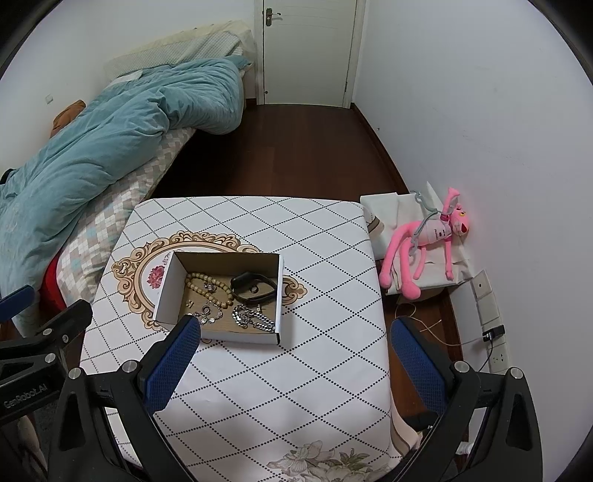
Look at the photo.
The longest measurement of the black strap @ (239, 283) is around 0.077 metres.
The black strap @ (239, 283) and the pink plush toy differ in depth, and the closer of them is the black strap.
